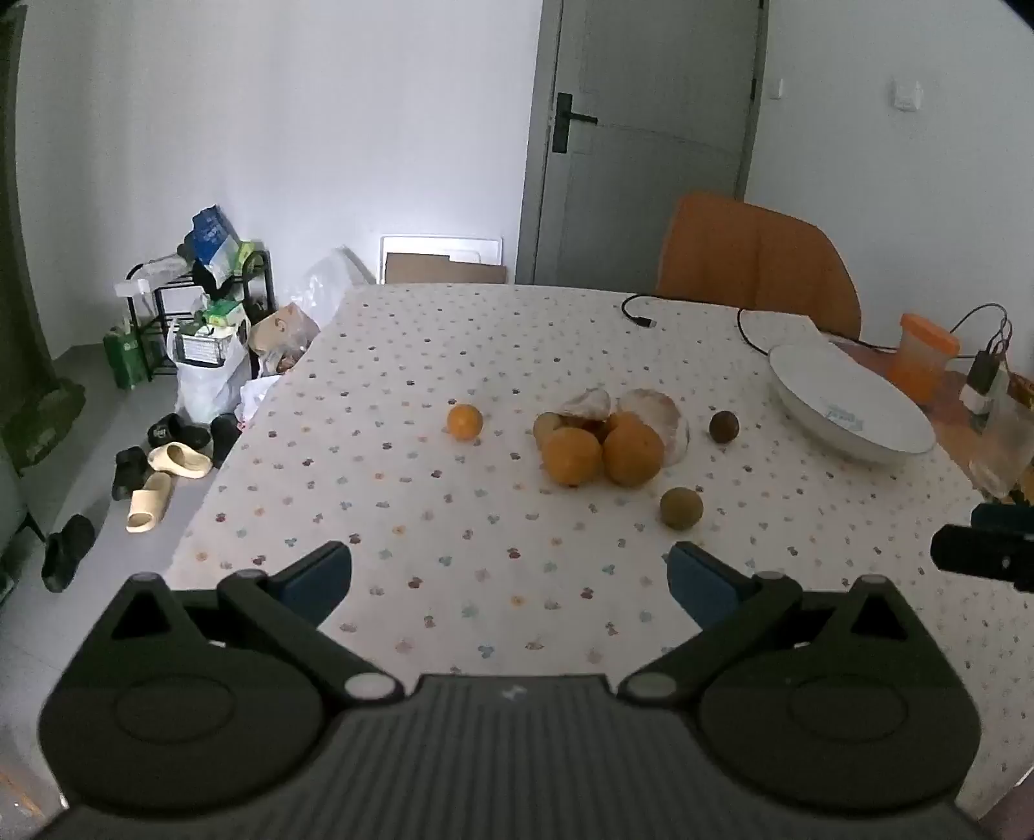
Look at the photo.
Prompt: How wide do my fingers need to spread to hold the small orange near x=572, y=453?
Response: 3.7 cm.

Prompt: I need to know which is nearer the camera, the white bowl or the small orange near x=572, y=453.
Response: The small orange.

